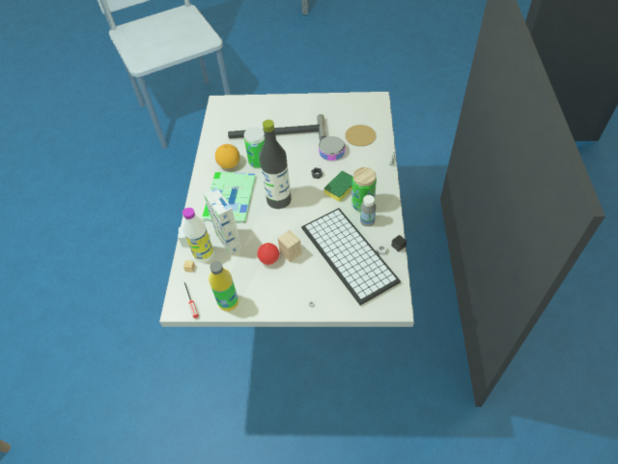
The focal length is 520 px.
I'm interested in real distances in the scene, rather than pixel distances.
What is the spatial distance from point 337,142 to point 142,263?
1050mm

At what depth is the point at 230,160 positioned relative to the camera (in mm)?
1615

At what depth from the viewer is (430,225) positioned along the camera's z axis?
2247 mm

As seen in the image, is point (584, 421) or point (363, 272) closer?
point (363, 272)

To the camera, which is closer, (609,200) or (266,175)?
(266,175)

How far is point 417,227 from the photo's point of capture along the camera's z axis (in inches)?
88.34

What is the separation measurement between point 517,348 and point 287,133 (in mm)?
967

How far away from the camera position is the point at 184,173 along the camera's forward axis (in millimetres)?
2508

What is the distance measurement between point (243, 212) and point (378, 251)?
41.4 centimetres

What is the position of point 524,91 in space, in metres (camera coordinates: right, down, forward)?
(0.536, -0.349, 1.284)

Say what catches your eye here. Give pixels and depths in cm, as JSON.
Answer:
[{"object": "hammer", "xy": [292, 130], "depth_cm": 173.0}, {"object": "sponge", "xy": [339, 186], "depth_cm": 156.1}, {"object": "jar", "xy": [254, 145], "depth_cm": 157.8}, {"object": "keyboard", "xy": [351, 256], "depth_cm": 141.5}]

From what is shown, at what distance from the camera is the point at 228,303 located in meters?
1.319

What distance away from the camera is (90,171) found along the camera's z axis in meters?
2.547

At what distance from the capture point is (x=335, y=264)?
1.402 metres

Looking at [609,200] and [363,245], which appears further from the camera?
[609,200]

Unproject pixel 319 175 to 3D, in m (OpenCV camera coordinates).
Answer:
(0.032, -0.176, 1.607)

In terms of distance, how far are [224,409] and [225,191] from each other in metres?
0.774

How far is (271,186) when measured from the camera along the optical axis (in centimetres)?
147.2
